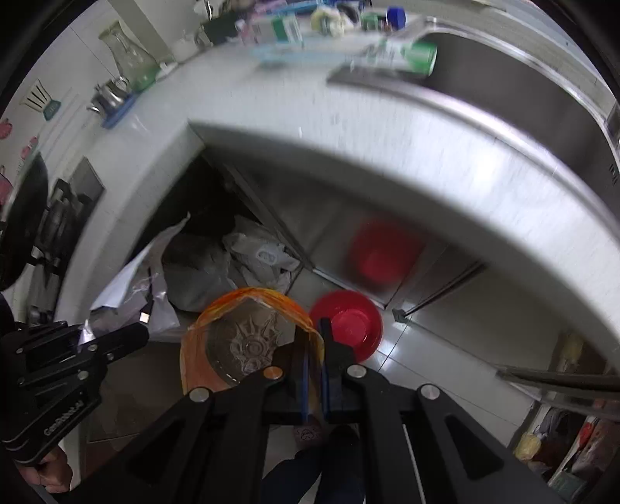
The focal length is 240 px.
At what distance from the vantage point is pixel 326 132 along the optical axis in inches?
6.82

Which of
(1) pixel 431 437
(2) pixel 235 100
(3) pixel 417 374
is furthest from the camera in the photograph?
(3) pixel 417 374

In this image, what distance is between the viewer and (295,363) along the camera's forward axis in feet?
0.284

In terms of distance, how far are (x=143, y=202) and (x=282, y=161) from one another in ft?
0.595

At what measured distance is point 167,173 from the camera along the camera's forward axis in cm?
24.7

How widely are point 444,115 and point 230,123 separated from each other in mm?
211

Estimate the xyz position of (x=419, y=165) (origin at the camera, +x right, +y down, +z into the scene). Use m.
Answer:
(0.078, -0.072, 0.148)

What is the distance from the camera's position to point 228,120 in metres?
0.212

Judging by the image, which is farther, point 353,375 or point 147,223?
point 147,223

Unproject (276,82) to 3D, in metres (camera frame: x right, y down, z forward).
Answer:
(-0.040, -0.215, 0.216)

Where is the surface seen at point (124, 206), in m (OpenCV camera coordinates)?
(-0.227, -0.073, 0.218)

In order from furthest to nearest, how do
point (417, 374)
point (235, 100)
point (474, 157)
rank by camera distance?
point (417, 374) > point (235, 100) > point (474, 157)

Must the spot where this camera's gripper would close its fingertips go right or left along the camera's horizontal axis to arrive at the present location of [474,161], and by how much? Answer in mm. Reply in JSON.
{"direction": "right", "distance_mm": 122}

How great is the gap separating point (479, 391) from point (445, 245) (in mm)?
808

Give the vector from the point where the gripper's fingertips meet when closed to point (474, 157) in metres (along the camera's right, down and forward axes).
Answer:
(0.123, -0.118, 0.006)

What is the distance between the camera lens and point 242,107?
0.700 feet

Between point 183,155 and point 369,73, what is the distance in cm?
24.5

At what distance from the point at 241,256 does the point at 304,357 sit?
62.1 cm

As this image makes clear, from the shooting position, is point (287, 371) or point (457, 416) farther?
point (287, 371)

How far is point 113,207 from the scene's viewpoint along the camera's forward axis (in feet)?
0.742

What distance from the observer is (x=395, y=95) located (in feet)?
0.556

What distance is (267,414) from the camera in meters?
0.066

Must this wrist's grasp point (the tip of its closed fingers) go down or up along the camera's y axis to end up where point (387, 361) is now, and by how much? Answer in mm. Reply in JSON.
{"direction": "down", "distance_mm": 304}

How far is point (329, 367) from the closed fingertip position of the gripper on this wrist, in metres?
0.046

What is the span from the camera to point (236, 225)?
0.657 metres

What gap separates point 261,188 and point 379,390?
14.48 inches

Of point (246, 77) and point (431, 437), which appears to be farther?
point (246, 77)
